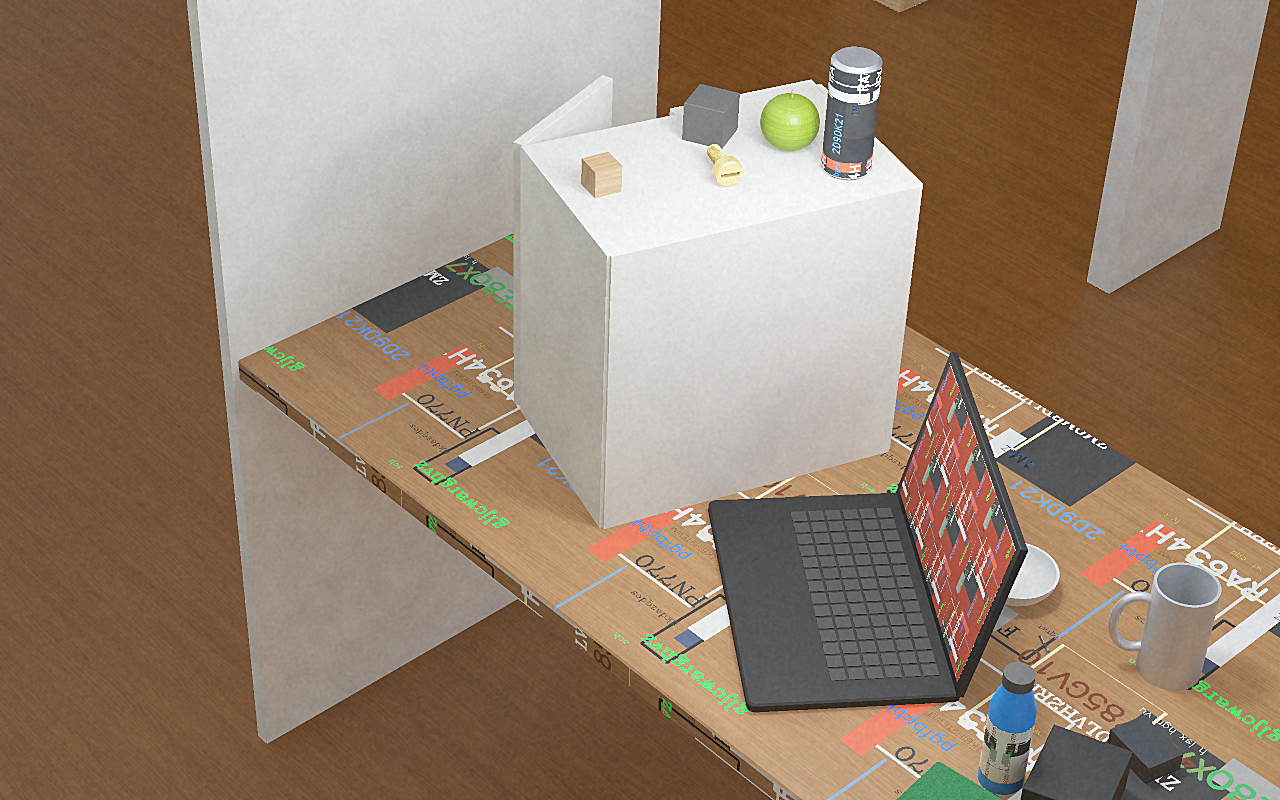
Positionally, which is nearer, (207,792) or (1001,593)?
(1001,593)

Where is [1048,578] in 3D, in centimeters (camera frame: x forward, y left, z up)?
(245.2, -43.4, -18.9)

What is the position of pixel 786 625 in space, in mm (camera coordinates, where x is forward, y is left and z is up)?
(2385, -151, -233)

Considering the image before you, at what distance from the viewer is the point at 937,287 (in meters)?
4.04

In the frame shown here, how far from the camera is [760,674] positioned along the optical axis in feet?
7.63

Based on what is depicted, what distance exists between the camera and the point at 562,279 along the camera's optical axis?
2.44m

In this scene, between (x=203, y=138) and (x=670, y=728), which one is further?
(x=670, y=728)

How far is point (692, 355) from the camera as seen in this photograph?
7.951 feet

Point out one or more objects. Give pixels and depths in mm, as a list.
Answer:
- mug [1172, 625]: 2295 mm
- bolt [724, 166]: 2393 mm

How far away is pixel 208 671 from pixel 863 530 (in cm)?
113.4

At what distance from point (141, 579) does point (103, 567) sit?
64 mm

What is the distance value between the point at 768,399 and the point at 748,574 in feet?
0.65

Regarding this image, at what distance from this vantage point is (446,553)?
3197mm

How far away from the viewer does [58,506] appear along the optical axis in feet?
11.48

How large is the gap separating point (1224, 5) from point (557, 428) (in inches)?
70.40

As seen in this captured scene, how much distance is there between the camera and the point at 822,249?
2.42 m

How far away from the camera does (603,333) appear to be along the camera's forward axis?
7.750 feet

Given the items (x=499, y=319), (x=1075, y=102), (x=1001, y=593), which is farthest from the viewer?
(x=1075, y=102)
